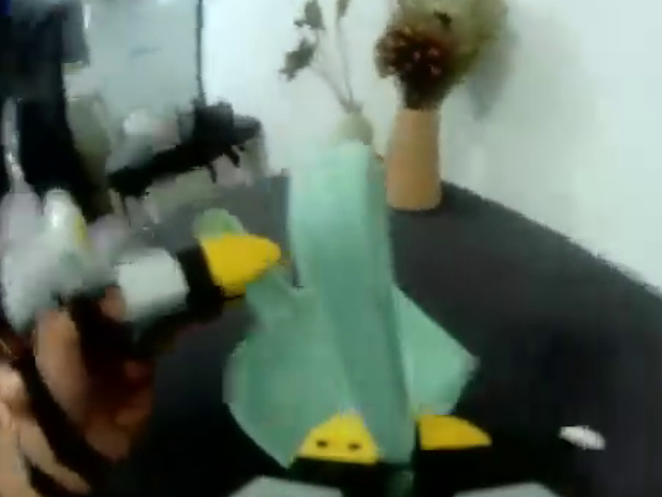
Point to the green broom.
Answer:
(340,279)

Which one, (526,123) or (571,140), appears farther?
(526,123)

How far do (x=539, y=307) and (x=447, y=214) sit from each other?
0.649ft

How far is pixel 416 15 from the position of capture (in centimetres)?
32.6

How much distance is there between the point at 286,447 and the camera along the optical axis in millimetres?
149

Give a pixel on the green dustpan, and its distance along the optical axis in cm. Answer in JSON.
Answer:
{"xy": [416, 351], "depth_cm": 20.4}

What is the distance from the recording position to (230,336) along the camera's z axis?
263 millimetres

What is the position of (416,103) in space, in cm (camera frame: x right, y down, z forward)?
(10.3, -19.1, 35.8)

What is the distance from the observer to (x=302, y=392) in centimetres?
17.4

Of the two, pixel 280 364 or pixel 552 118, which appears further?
pixel 552 118

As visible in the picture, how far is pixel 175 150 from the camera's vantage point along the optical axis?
3.316 ft

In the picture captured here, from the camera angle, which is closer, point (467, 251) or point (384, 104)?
point (467, 251)

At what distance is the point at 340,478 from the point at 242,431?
156 millimetres

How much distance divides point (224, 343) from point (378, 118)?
1.759 feet

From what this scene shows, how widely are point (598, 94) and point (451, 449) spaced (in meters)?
0.422

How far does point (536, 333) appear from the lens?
0.731ft

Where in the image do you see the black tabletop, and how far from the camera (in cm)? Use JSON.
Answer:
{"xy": [577, 336], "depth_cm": 20.9}

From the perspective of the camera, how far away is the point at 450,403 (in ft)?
0.606

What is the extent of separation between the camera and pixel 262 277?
0.602 feet

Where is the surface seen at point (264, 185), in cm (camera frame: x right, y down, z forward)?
(-12.3, -11.3, 54.2)

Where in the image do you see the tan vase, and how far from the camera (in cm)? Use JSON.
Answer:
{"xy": [416, 160], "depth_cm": 38.3}
